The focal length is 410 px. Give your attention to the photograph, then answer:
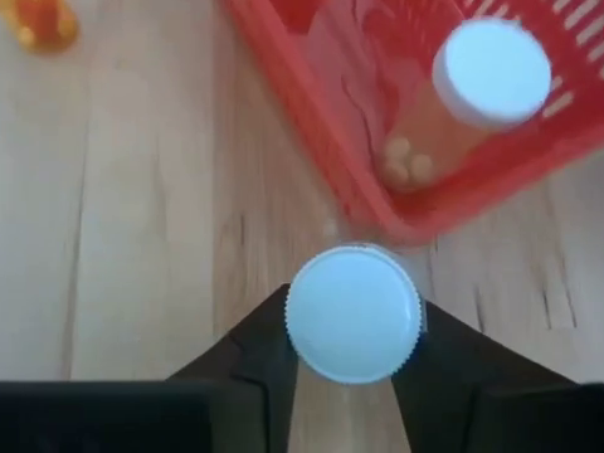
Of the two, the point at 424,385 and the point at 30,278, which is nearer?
the point at 424,385

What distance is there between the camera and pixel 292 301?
3.23 inches

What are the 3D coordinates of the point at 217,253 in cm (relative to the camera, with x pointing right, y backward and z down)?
(-2.9, -14.0, 0.9)

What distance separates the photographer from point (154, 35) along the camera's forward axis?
0.519 ft

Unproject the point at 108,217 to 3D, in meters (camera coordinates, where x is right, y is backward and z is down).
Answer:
(-0.066, -0.139, -0.003)

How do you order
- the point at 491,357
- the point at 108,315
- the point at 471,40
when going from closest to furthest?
1. the point at 491,357
2. the point at 471,40
3. the point at 108,315

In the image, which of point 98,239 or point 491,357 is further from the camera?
point 98,239

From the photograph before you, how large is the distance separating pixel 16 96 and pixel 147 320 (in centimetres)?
9.4

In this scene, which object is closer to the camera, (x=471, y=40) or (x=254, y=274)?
(x=471, y=40)

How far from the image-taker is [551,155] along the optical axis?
4.14 inches

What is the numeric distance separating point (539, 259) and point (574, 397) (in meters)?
0.129

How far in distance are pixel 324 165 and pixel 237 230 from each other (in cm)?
3.9

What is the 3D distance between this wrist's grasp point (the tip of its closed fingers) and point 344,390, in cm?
4.3

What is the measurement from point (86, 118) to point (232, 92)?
0.175ft

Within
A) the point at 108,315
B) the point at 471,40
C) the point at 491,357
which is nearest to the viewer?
the point at 491,357

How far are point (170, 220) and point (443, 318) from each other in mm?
97

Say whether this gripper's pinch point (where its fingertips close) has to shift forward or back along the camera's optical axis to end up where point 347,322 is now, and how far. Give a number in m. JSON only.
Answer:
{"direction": "back", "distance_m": 0.027}

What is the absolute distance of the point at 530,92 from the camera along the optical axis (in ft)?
0.306

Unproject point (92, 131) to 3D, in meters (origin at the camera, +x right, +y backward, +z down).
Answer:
(-0.075, -0.146, -0.034)

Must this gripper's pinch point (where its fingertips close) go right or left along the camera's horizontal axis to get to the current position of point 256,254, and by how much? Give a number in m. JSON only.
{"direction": "left", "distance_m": 0.027}

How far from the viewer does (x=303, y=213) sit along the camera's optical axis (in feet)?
0.482

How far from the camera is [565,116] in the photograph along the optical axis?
14.6 cm

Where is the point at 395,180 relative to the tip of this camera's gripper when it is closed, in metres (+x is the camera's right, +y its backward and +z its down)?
(0.022, -0.035, -0.035)

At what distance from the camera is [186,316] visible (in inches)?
5.27

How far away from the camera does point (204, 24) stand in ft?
0.531

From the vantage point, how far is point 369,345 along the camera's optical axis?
8.2 cm
